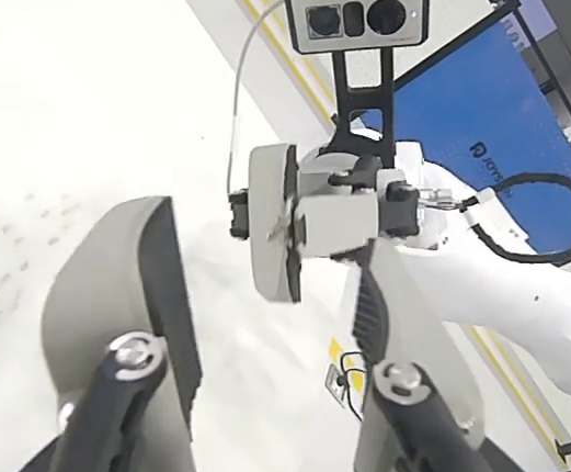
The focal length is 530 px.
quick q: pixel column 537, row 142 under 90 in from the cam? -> no
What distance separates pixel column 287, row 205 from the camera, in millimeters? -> Roughly 186 mm from the viewpoint.
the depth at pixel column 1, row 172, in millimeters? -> The depth is 315 mm.
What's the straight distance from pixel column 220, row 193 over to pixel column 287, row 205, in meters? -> 0.349 m or so.
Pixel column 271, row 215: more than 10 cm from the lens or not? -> yes
